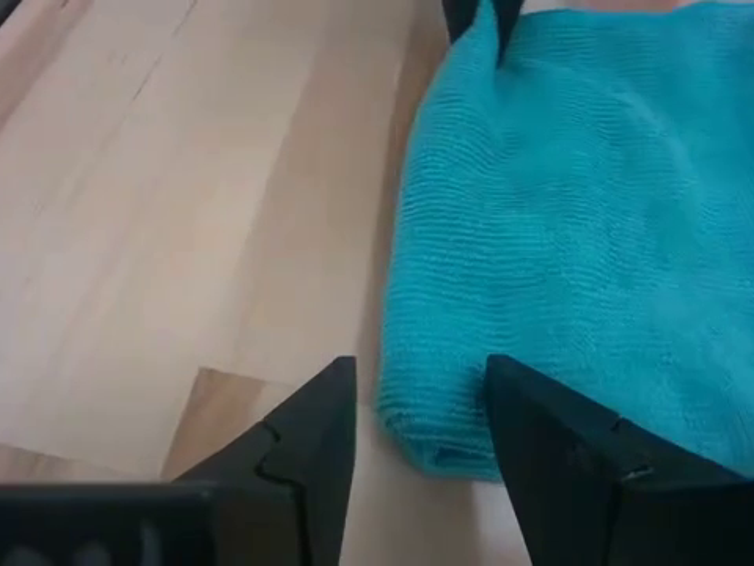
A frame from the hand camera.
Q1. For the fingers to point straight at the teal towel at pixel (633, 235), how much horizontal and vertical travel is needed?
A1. right 2.4 inches; up 0.8 inches

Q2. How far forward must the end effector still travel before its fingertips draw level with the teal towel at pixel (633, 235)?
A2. 1.6 inches

